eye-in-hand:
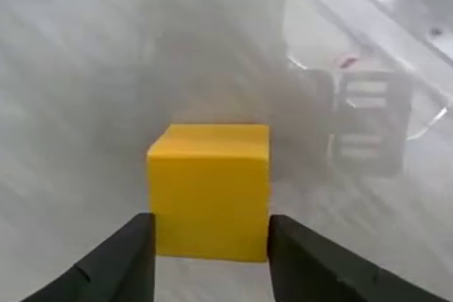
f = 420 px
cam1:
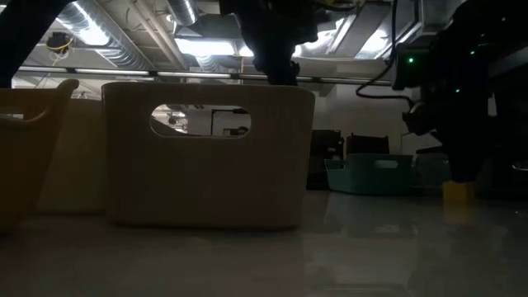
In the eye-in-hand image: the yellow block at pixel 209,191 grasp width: 2.9 cm
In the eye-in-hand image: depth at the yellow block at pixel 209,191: 10.4 cm
